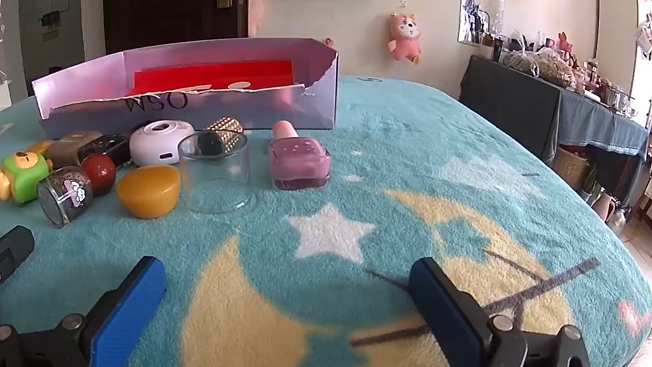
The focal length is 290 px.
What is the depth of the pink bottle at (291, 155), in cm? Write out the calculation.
Physical size: about 3.6 cm
Edges: (268, 155), (331, 155)
Size in pixels = 331 - 268 = 63 px
Distance from the camera = focal length * physical size / size in pixels = 290 * 3.6 / 63 = 16.6 cm
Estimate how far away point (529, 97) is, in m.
0.810
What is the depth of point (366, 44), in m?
1.242
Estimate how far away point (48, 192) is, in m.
0.119
